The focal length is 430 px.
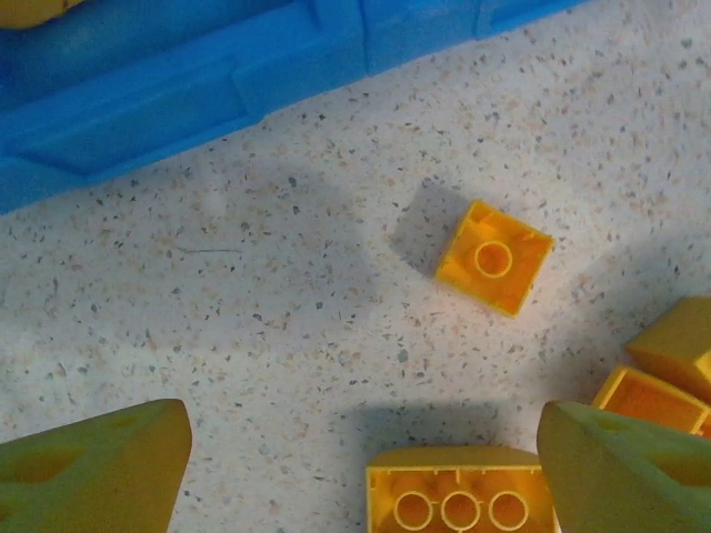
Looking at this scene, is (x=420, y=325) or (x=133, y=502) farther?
(x=420, y=325)

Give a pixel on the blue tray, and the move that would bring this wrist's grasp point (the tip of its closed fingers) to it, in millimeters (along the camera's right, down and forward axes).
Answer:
[168,111], offset (-60, -83, 43)

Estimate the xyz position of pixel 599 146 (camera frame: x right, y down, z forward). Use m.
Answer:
(0.099, -0.048, 0.173)

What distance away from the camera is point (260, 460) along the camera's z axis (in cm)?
17.2

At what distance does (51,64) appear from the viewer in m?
0.18

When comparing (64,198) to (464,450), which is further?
(64,198)

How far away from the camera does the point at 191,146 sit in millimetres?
158

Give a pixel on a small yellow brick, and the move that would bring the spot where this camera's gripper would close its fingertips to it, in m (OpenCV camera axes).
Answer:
[494, 259], offset (0.049, -0.037, 0.063)

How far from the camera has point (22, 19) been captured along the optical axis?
0.577ft

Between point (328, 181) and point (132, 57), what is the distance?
10.1 cm

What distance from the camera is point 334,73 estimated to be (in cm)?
14.4

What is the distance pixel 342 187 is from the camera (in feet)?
0.58

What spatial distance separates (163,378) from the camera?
177 mm

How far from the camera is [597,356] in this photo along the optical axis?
0.551ft

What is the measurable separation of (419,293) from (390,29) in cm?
9.5

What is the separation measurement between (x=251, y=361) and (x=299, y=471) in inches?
1.87

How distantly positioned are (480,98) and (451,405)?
125 mm

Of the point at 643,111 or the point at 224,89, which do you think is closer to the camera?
the point at 224,89

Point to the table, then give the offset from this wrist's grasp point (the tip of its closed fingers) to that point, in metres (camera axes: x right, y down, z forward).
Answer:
[279,334], offset (-0.032, -0.006, 0.082)

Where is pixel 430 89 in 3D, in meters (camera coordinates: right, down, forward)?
(0.031, -0.073, 0.179)
